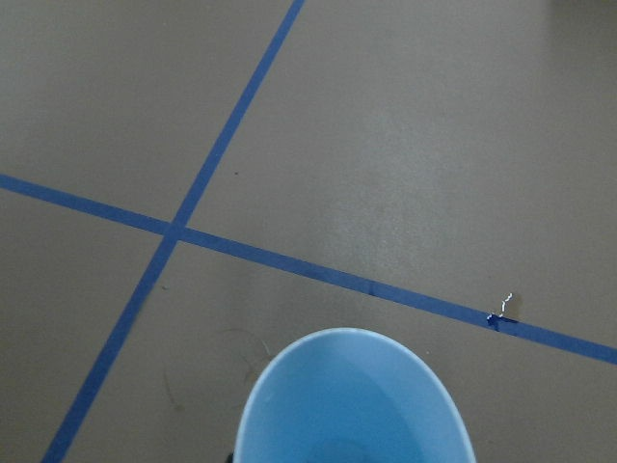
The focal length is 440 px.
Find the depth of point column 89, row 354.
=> In this image, the depth of point column 89, row 354 is roughly 25.1 cm.
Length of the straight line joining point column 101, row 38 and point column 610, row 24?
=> The straight-line distance between point column 101, row 38 and point column 610, row 24 is 46.7 cm.
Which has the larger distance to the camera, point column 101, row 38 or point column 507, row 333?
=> Of the pair point column 101, row 38 and point column 507, row 333, the one farther out is point column 101, row 38.
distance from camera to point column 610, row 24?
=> Looking through the camera, point column 610, row 24 is about 42.0 cm away.
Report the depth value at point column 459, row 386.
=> Point column 459, row 386 has a depth from the camera of 25.2 cm.
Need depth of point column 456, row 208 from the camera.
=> The photo places point column 456, row 208 at a depth of 31.0 cm.
